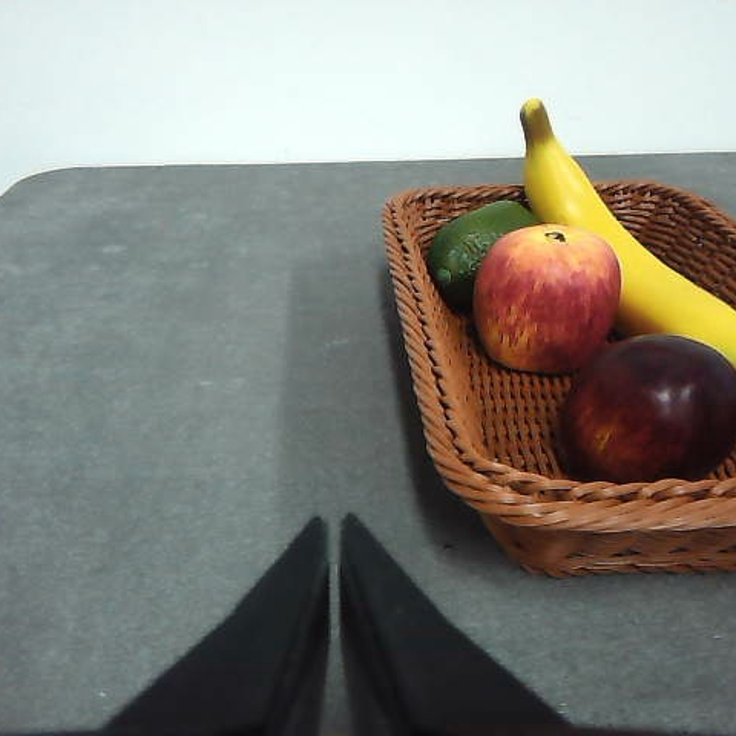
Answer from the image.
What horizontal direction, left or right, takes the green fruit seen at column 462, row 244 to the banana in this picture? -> right
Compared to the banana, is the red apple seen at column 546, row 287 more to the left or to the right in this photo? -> left
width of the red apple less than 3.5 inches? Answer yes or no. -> yes
